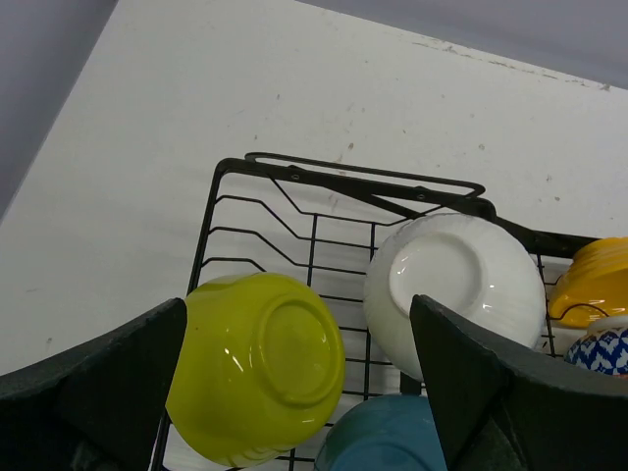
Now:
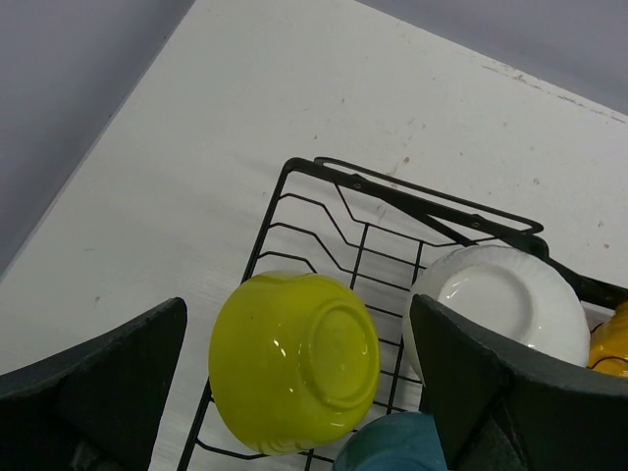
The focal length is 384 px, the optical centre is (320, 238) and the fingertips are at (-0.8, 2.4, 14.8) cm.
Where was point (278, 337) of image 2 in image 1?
[227, 344]
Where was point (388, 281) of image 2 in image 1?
[346, 268]
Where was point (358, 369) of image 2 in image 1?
[319, 361]
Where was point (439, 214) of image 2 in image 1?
[383, 192]
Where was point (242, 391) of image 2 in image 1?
[199, 407]
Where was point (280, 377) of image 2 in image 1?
[233, 385]
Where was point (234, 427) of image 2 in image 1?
[198, 446]
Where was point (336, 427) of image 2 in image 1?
[307, 424]
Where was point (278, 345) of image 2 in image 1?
[228, 353]
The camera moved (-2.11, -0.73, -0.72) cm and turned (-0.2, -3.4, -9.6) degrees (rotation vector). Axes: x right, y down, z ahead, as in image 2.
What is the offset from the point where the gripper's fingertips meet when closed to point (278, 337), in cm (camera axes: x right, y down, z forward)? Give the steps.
In image 1: (227, 344)
Lens distortion: small
Without the rotation = (227, 344) rotated by (0.2, 3.4, 9.6) degrees = (235, 326)
Shift in x = 235 - 278 = -43 px
Pixels from centre = 235 - 320 = -85 px
Depth = (focal length · move right - pixels from centre · move ahead) / shift = (384 · (-2.11) - (-85) · (-0.72)) / (-43) = (-810.24 - 61.2) / (-43) = -871.44 / (-43) = 20.3 cm
Right of the camera = (x - centre x) · depth / focal length = (278 - 320) · 20.3 / 384 = -2.2 cm
Down from the camera = (y - centre y) · depth / focal length = (337 - 238) · 20.3 / 384 = 5.2 cm
Offset = (right, down, depth) - fingertips = (-2.2, 5.2, 20.3) - (-0.8, 2.4, 14.8) = (-1.4, 2.8, 5.5) cm
Between the fingers? no
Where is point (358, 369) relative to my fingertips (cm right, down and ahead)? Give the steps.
In image 1: (319, 361)
Lens distortion: small
Without the rotation = (319, 361) rotated by (0.2, 3.4, 9.6) degrees = (321, 360)
Shift in x = 321 - 358 = -37 px
Pixels from centre = 321 - 320 = 1 px
Depth = (focal length · move right - pixels from centre · move ahead) / shift = (384 · (-2.11) - 1 · (-0.72)) / (-37) = (-810.24 - (-0.72)) / (-37) = -809.52 / (-37) = 21.9 cm
Right of the camera = (x - centre x) · depth / focal length = (358 - 320) · 21.9 / 384 = 2.2 cm
Down from the camera = (y - centre y) · depth / focal length = (369 - 238) · 21.9 / 384 = 7.5 cm
Offset = (right, down, depth) - fingertips = (2.2, 7.5, 21.9) - (-0.8, 2.4, 14.8) = (3.0, 5.1, 7.1) cm
Between the fingers? no
